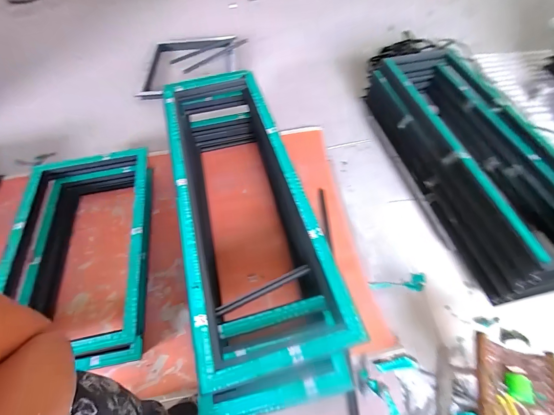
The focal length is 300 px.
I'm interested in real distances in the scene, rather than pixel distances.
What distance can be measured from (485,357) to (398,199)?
0.82 m

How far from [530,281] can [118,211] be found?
1875 mm

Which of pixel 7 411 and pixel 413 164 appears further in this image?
pixel 413 164

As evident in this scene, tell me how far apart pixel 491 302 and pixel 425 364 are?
37.4 centimetres

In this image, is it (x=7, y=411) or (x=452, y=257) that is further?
(x=452, y=257)

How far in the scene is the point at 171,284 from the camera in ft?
4.45

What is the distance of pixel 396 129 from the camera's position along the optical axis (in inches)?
64.55

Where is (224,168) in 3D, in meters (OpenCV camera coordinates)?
(-0.314, -0.232, 1.803)

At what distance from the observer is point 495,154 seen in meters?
1.53

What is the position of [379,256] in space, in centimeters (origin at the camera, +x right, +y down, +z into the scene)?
(49.2, 23.3, 144.7)

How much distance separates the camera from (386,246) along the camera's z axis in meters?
1.46

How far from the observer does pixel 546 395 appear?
2.863ft

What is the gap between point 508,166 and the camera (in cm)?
148.7

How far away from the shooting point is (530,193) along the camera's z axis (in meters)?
1.40

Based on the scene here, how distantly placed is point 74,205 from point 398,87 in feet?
6.10

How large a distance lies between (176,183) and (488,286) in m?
1.38

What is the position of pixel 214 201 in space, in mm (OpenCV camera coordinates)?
(-353, -32, 1696)

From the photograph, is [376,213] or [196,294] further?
[376,213]

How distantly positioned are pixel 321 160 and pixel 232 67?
51.71 inches

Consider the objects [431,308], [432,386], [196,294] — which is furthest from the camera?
[431,308]

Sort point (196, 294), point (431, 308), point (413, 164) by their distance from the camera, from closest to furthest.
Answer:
point (196, 294) < point (431, 308) < point (413, 164)

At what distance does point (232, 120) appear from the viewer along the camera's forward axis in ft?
5.66

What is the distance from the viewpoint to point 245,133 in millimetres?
1759
